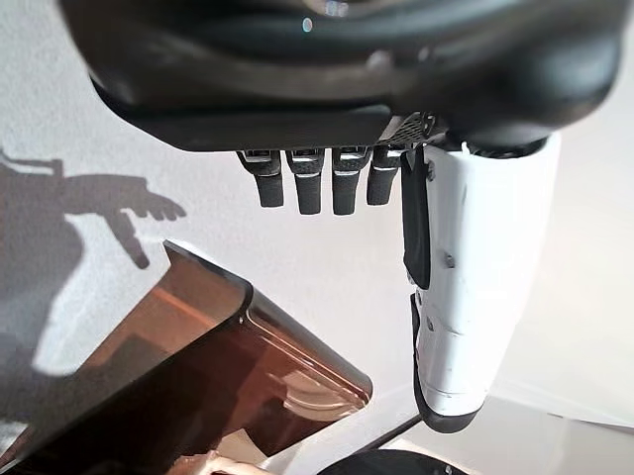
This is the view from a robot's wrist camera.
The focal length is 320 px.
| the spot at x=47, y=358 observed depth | 42.9 cm |
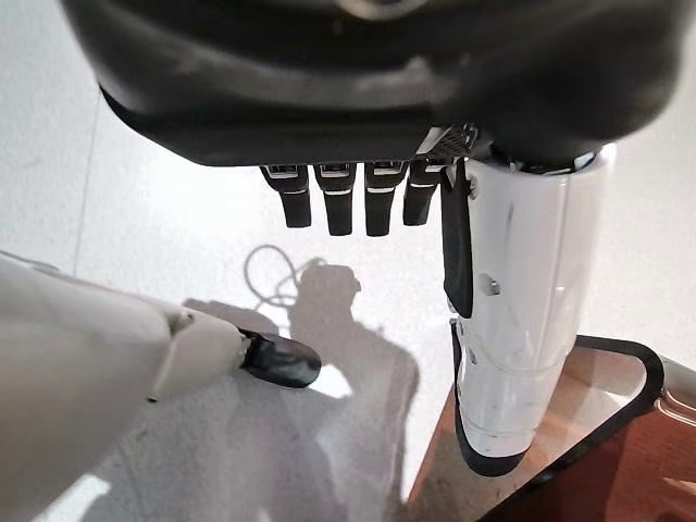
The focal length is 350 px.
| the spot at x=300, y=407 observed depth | 47.7 cm |
